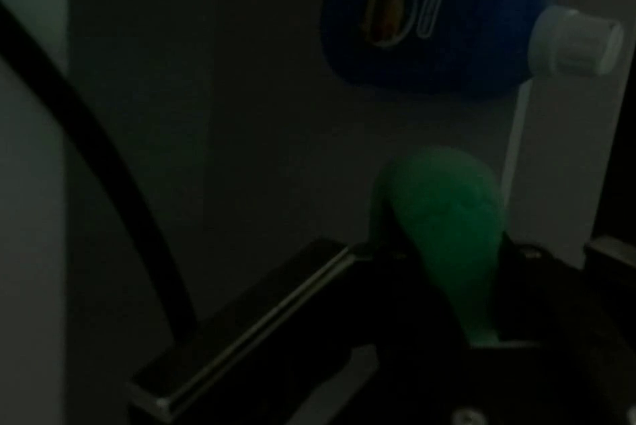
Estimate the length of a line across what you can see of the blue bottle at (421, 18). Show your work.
Physical span ≈ 11.9 cm
Edges: (321, 18), (600, 18)
Apparent span = 600 - 321 = 279 px
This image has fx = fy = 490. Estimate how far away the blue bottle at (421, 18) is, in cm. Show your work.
Distance = focal length × physical span / apparent span = 490 × 11.9 / 279 = 20.9 cm
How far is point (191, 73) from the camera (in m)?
0.360
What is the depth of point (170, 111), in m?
0.358
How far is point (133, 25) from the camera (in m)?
0.327
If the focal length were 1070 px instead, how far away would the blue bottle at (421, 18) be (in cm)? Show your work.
Distance = focal length × physical span / apparent span = 1070 × 11.9 / 279 = 45.6 cm
